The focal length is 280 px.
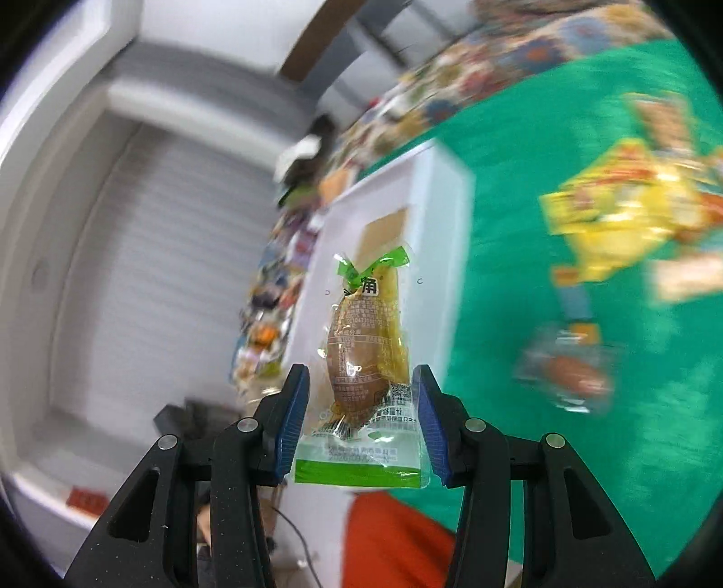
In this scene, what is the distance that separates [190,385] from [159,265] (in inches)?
51.26

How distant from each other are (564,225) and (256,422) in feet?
1.039

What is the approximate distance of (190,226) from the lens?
2514mm

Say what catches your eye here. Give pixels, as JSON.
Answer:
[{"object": "brown snack", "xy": [362, 358]}, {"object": "clear packet", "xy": [570, 371]}]

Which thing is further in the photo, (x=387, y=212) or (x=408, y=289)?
(x=387, y=212)

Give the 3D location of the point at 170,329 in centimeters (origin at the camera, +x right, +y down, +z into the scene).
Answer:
(-194.2, 31.9, 241.8)

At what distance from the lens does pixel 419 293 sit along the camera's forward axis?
34.4 centimetres

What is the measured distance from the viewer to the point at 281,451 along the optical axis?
7.0cm

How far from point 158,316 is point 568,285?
10.215 feet

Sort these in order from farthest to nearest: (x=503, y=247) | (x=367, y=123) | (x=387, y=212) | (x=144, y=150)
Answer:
(x=144, y=150)
(x=367, y=123)
(x=387, y=212)
(x=503, y=247)

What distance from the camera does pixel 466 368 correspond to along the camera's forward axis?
0.291 metres

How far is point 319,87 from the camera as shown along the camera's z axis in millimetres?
1225

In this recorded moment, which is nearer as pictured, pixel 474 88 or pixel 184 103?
pixel 474 88

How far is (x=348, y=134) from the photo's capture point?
131.3cm

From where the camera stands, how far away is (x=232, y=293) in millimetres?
2785

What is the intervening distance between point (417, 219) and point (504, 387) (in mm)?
228

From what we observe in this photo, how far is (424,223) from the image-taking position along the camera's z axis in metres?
0.353

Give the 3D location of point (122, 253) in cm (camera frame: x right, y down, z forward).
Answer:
(-243.9, -47.3, 210.7)
